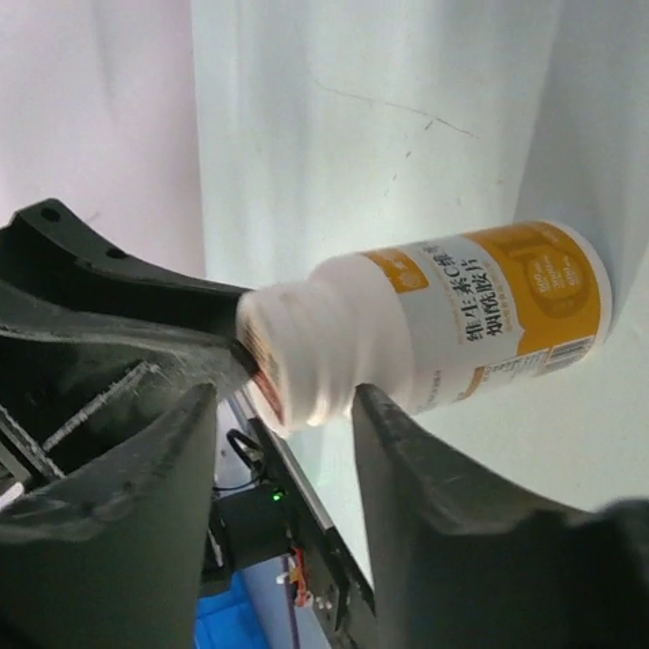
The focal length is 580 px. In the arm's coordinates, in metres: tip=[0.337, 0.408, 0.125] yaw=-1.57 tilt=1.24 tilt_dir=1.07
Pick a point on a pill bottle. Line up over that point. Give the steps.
Pill bottle: at (436, 318)
Spot straight below the gripper: (590, 332)
Gap right in the image ≈ 0.006 m (measured in the arm's xy plane; from this camera angle, the point appears left of the landing spot)
Gap up in the image ≈ 0.017 m
Image right, in the arm's axes = (cos(yaw), sin(yaw)) = (cos(-1.57), sin(-1.57)) = (0.001, -1.000)
Image up, in the arm's axes = (-sin(yaw), cos(yaw)) = (1.000, 0.001)
Move = gap right * image right + gap up * image up = 0.006 * (0.001, -1.000) + 0.017 * (1.000, 0.001) = (0.017, -0.006) m
New position = tip + move = (0.337, 0.408) + (0.017, -0.006) = (0.354, 0.402) m
Length of the move = sqrt(0.017^2 + (-0.006)^2) = 0.018 m
Lined up to begin with (within 0.02 m)? 0.018 < 0.02, so yes
